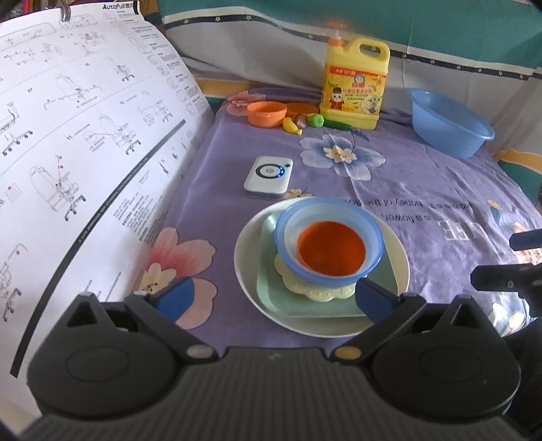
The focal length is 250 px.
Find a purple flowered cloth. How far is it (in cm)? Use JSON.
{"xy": [454, 213], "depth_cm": 34.5}
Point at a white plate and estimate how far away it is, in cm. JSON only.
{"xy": [247, 247], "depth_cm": 27.0}
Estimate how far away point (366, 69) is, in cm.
46.5
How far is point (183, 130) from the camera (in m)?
0.488
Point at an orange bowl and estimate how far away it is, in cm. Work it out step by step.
Pixel: (264, 114)
Opposite edges: (247, 114), (286, 114)
Apparent span = 286 - 247 = 39 px
True span: about 8.6 cm
Distance from the camera = focal length * true span / apparent span = 250 * 8.6 / 39 = 55.1 cm
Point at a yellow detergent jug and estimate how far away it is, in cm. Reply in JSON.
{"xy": [354, 81], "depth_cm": 48.9}
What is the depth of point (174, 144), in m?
0.441
